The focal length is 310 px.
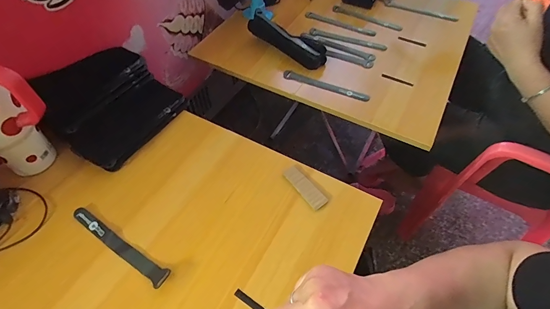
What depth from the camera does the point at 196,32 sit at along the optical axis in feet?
2.69

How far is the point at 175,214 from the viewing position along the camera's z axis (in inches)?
18.72

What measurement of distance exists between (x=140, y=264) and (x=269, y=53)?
54.1 centimetres

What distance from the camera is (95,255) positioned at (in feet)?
1.48

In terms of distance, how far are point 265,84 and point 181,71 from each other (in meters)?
0.28

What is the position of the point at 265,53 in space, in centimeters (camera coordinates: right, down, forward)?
(-2.2, -24.5, 76.1)

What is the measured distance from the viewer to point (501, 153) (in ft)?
2.11

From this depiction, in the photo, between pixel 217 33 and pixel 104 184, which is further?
pixel 217 33

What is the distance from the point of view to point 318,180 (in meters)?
0.52

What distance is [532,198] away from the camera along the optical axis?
726mm

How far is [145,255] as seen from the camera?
44.6 centimetres

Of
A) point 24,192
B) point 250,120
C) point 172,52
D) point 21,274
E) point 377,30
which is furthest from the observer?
point 250,120

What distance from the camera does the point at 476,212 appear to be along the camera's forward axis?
111.7 cm

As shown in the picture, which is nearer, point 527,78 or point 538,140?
point 527,78

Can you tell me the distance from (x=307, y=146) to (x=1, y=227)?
0.96 metres

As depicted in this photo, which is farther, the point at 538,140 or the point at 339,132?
the point at 339,132

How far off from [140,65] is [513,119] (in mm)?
886

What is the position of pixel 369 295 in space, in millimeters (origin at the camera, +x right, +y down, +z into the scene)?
(82, 122, 271)

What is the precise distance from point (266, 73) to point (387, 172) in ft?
2.06

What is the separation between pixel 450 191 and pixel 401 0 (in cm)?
59.3

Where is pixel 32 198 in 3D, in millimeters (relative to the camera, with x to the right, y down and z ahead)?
(-385, 70, 497)

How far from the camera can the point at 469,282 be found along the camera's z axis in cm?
33.6

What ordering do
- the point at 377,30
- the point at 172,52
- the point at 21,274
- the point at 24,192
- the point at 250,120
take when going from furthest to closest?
1. the point at 250,120
2. the point at 377,30
3. the point at 172,52
4. the point at 24,192
5. the point at 21,274
